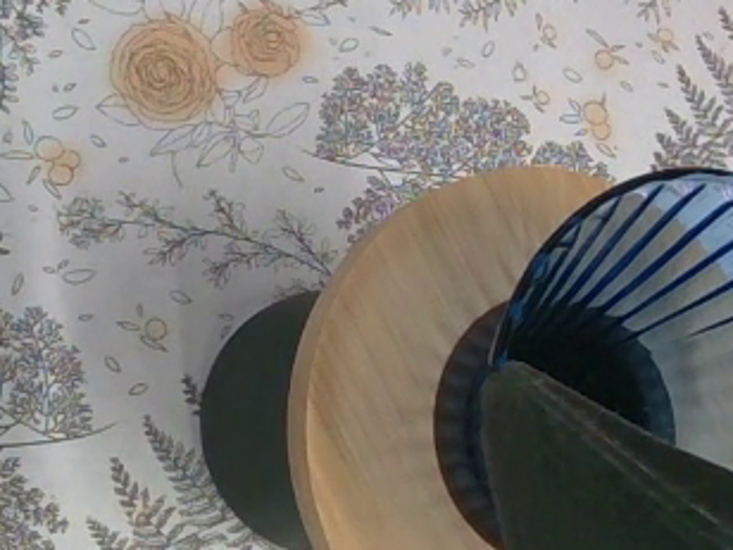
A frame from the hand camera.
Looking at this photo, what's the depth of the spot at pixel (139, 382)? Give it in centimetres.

Estimated at 34.2 cm.

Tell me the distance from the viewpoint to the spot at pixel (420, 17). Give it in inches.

About 16.0 in.

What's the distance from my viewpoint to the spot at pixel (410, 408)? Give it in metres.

I'd estimate 0.224 m.

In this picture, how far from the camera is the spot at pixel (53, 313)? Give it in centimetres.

I'd estimate 33.3 cm.

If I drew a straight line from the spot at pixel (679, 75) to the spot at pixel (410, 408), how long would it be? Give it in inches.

Close to 11.1 in.

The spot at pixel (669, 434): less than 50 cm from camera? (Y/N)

Y

